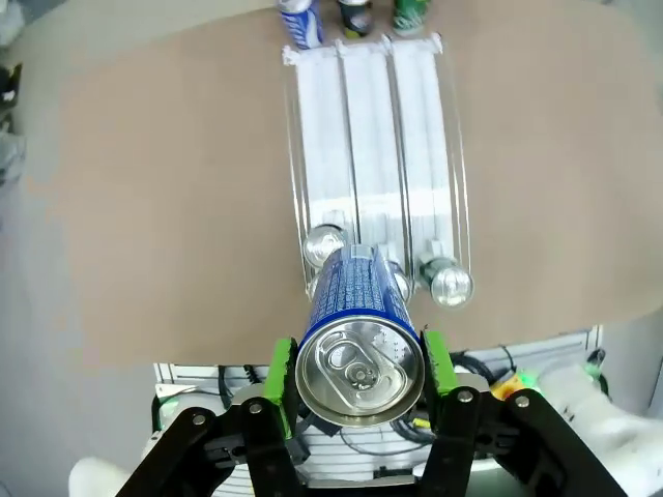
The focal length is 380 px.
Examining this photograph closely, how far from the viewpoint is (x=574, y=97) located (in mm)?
501

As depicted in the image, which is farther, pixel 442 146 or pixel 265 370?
pixel 265 370

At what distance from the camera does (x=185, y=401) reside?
76.1cm

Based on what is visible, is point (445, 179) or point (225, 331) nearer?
point (445, 179)

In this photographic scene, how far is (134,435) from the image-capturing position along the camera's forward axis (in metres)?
1.735

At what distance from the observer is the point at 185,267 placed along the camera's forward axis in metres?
0.601

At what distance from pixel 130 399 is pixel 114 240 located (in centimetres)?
151.3

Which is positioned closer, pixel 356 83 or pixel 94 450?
pixel 356 83

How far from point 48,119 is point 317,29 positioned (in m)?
1.864

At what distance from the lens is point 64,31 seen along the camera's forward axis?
142.4cm

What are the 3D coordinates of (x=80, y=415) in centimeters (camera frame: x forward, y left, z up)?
(176.8, 152.4, -98.5)

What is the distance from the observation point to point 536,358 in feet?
2.344

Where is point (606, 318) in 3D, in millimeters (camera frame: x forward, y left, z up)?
(547, -500, -118)

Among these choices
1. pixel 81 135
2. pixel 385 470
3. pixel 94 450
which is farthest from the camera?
pixel 94 450

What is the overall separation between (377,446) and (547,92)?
31.17 inches

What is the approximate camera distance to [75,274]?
62.8 cm

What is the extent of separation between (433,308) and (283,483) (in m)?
0.521

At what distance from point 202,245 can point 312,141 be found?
245 millimetres

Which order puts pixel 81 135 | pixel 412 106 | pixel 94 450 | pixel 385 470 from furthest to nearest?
pixel 94 450
pixel 385 470
pixel 81 135
pixel 412 106

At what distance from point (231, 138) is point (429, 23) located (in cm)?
36.9

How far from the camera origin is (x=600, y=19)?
0.468 meters

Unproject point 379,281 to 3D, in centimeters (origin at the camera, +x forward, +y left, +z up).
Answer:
(18.2, -2.4, -1.3)

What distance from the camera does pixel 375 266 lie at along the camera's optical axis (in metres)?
0.205
